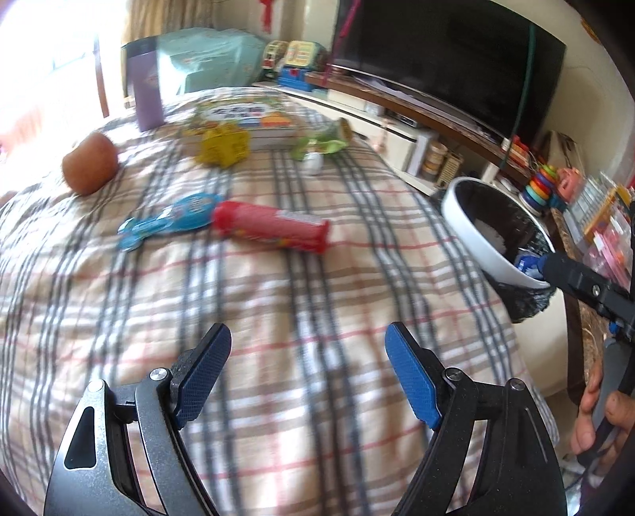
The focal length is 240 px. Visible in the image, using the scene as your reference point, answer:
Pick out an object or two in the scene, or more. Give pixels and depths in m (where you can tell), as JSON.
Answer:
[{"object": "many-coloured book", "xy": [254, 119], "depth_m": 0.319}, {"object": "bright blue wrapper", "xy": [171, 220], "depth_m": 0.190}, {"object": "blanket", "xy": [277, 301], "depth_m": 0.167}, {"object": "yellow packet", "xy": [224, 149], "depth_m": 0.248}, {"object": "brown-orange round fruit", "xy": [91, 162]}, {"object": "green wrapper", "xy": [322, 143], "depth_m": 0.279}]

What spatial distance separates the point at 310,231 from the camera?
0.170m

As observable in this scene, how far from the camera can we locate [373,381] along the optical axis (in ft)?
0.449

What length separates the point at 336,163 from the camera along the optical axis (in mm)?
289

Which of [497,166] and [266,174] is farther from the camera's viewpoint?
[497,166]

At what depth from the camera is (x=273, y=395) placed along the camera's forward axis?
12.8cm

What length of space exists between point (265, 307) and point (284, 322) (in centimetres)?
1.7

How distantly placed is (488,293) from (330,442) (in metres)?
0.192

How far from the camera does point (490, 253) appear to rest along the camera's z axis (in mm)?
198

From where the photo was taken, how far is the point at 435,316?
0.171 meters

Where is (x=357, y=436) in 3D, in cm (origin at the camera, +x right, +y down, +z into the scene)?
(3.0, 10.3, 11.4)

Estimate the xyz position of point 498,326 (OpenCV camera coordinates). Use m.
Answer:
(0.176, 0.060, 0.166)

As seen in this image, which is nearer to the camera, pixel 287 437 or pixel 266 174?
pixel 287 437

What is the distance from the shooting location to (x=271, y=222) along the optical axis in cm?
17.4

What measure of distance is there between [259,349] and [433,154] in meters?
1.164

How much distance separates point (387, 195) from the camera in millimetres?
259

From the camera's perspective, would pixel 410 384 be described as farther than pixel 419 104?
No

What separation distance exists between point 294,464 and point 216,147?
29.1 centimetres
